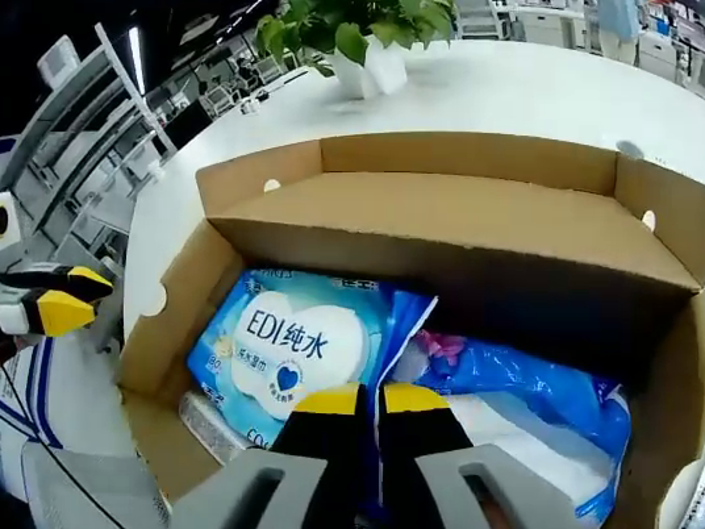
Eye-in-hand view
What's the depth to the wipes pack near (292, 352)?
around 14.5 cm
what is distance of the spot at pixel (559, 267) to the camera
around 7.4 cm
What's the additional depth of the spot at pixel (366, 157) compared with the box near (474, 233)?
around 16.0 cm
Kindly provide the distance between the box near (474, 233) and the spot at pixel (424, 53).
around 82.3 cm
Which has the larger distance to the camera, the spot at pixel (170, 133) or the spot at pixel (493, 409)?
the spot at pixel (170, 133)
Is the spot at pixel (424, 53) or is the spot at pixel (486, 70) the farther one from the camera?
the spot at pixel (424, 53)
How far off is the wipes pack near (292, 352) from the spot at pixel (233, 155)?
around 58.1 cm
